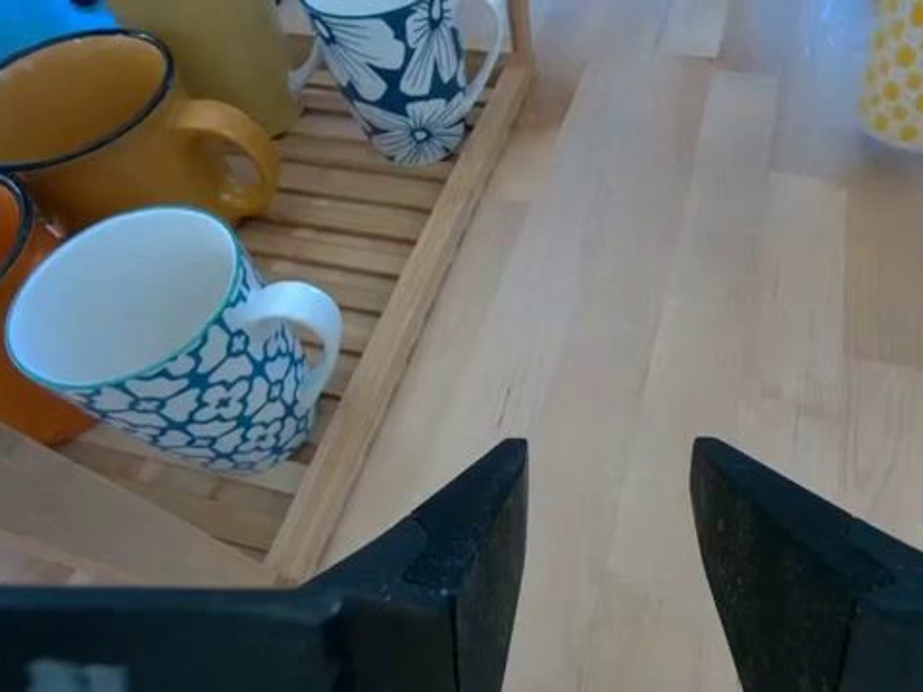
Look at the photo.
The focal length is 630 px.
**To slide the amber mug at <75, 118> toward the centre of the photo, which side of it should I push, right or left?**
Left

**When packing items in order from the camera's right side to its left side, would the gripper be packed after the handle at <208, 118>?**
No

